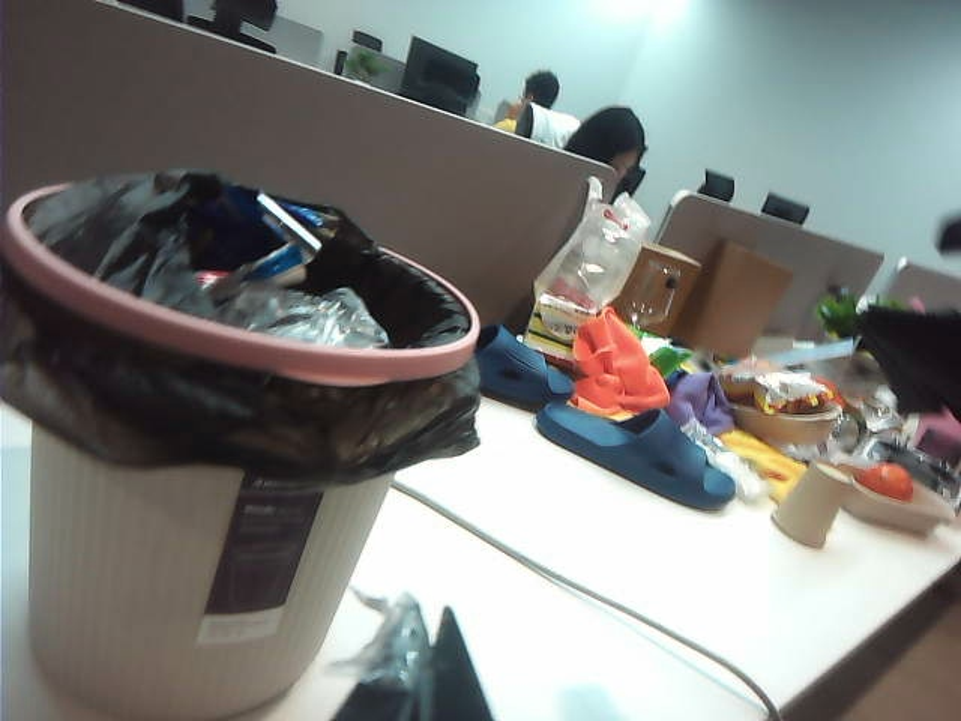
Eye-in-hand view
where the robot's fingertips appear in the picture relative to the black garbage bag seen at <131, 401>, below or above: below
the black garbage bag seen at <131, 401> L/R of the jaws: left
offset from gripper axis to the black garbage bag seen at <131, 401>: 13.5 centimeters left, 6.5 centimeters down
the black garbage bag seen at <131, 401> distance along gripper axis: 16.3 centimeters
